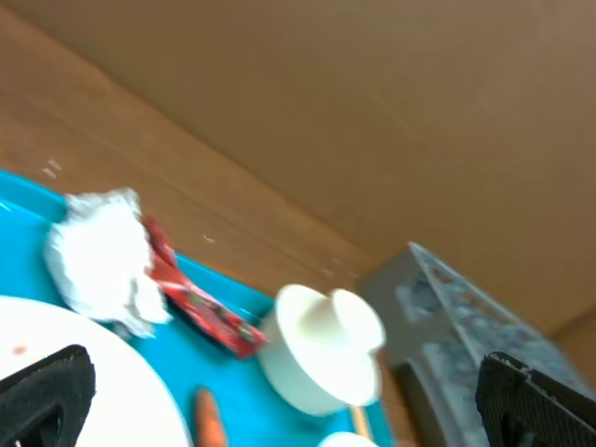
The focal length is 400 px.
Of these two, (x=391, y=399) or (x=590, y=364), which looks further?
(x=590, y=364)

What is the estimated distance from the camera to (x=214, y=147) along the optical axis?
61.2 cm

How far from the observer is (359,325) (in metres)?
0.338

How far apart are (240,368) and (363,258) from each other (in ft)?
1.408

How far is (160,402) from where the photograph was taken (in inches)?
9.63

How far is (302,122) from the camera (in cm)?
60.6

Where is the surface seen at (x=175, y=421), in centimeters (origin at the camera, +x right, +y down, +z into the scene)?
(-7.5, 12.1, 24.2)

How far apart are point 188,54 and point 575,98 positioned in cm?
58.2

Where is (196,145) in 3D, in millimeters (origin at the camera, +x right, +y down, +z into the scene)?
(-145, -111, 574)

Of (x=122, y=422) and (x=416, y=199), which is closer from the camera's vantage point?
(x=122, y=422)

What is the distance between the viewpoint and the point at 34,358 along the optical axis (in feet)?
0.709

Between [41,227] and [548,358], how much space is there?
2.959 feet

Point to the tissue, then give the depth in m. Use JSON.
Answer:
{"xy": [102, 253], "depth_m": 0.265}

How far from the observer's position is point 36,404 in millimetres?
73

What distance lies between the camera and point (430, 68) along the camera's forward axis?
22.71 inches

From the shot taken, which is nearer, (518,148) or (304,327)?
(304,327)

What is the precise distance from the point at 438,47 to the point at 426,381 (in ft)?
1.440

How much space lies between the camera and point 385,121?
0.618 m
